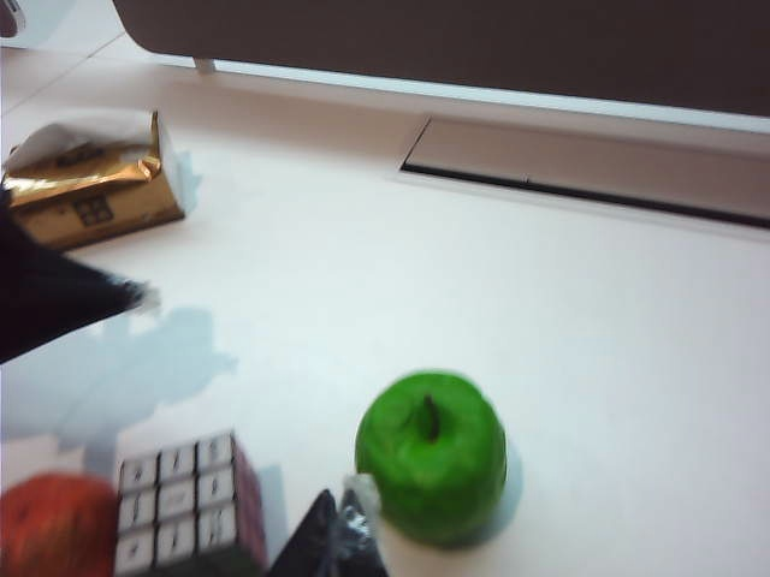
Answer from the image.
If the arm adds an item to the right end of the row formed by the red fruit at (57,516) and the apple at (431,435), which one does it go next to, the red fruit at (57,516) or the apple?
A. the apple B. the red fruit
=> A.
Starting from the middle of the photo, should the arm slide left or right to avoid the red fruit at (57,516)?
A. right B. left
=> A.
